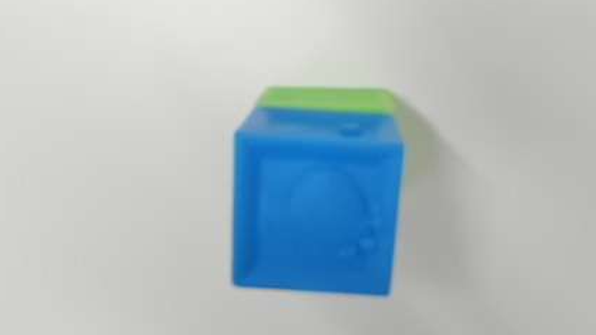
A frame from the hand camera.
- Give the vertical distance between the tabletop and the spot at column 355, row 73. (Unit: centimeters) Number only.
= 0.0
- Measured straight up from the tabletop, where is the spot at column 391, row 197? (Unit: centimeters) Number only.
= 10.7
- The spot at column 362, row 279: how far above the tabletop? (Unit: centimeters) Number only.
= 10.8
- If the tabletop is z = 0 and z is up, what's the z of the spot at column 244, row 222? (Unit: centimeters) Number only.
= 10.8
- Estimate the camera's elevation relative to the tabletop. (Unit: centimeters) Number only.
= 33.4
